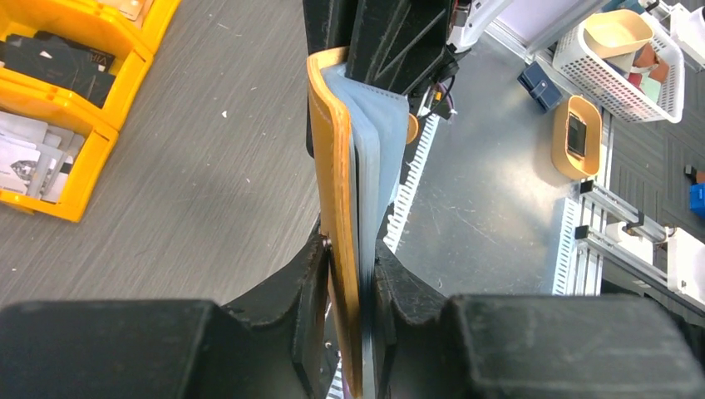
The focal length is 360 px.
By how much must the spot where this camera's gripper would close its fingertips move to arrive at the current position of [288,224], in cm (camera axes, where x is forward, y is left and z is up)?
(37.1, 9.1, -1.6)

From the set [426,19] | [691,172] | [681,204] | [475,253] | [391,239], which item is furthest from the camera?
[691,172]

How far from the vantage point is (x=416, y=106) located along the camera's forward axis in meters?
0.661

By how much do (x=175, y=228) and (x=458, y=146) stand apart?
0.504 meters

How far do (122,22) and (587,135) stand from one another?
0.906m

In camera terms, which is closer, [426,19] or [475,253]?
[426,19]

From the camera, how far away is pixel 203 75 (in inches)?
20.86

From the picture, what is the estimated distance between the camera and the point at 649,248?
826mm

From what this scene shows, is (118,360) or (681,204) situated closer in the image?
(118,360)

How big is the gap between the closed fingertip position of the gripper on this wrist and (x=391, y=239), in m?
0.435

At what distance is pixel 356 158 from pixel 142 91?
501 millimetres

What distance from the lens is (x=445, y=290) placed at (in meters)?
0.591

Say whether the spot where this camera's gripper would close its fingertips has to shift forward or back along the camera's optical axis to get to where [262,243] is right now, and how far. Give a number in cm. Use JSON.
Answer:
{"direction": "forward", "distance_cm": 35.1}

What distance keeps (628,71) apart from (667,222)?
2.219 m

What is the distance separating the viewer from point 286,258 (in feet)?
1.667

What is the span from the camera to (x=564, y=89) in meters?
0.847

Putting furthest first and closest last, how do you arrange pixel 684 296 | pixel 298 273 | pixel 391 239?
pixel 684 296, pixel 391 239, pixel 298 273

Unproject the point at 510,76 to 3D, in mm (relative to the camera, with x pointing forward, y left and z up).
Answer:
(794, -351, 278)

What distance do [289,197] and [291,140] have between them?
9.3cm

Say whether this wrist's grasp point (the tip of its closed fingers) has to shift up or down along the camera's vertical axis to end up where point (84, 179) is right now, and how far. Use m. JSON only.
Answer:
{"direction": "up", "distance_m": 0.044}

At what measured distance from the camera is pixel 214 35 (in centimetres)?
55.2

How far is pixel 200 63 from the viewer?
53.3 centimetres

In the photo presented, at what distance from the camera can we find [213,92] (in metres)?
0.529

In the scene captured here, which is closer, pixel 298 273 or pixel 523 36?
pixel 298 273

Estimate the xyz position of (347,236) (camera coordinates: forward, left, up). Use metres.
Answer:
(0.110, 0.002, -0.011)

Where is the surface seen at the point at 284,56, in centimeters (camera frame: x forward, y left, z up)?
(59.0, 11.2, 23.9)

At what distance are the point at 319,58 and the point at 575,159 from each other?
827mm
